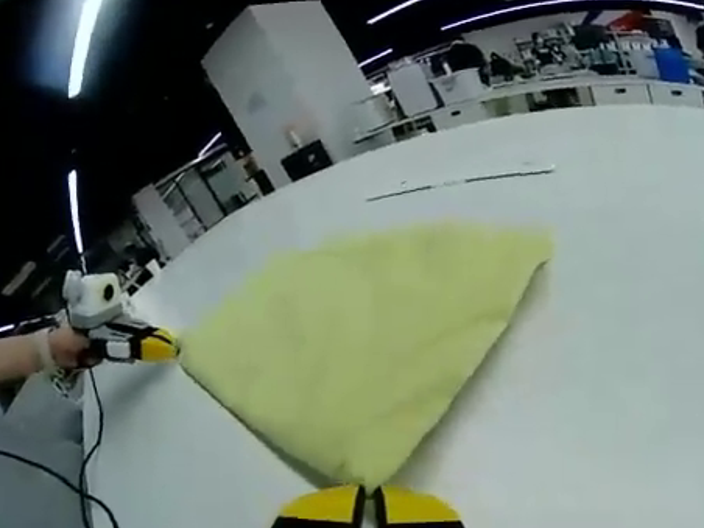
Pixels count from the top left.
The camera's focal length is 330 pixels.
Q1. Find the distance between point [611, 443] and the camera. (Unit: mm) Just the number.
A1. 82

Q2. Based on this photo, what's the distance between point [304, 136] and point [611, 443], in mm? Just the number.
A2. 3056

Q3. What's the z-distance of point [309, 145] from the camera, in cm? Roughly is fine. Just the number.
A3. 269

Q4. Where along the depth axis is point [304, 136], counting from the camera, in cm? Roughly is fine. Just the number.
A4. 282

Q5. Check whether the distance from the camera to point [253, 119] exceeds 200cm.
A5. Yes.

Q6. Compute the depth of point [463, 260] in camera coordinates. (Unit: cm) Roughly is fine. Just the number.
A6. 21

